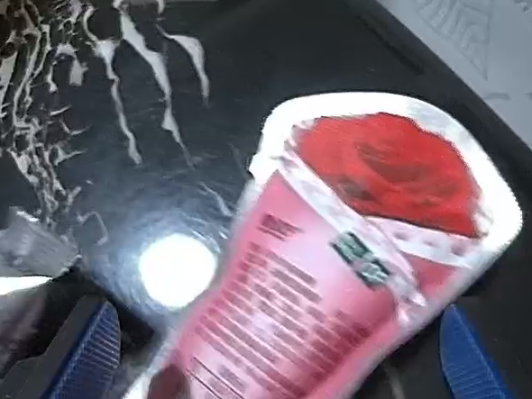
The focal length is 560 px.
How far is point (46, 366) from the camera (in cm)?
8.6
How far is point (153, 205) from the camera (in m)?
0.16
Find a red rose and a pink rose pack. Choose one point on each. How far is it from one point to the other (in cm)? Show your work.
Red rose: at (383, 163), depth ≈ 13.9 cm
Pink rose pack: at (373, 208), depth ≈ 13.2 cm
Offset across the image ≈ 1.1 cm
Depth offset = 13.9 − 13.2 = 0.7 cm
Total distance = √(offset across the image² + depth offset²) = √(1.1² + 0.7²) = 1.3 cm
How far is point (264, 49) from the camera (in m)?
0.19
